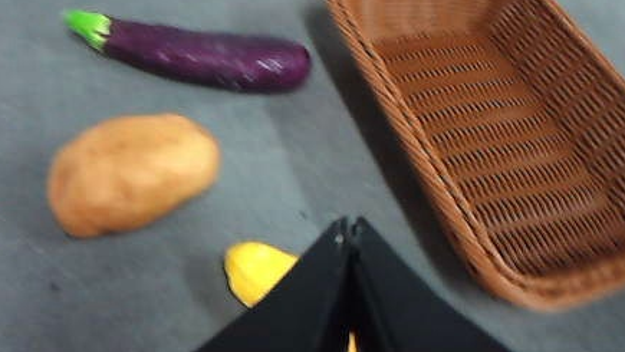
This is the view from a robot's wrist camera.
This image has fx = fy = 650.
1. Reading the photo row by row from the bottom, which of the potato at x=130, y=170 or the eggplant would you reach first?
the potato
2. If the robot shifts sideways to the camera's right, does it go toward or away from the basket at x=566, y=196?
toward
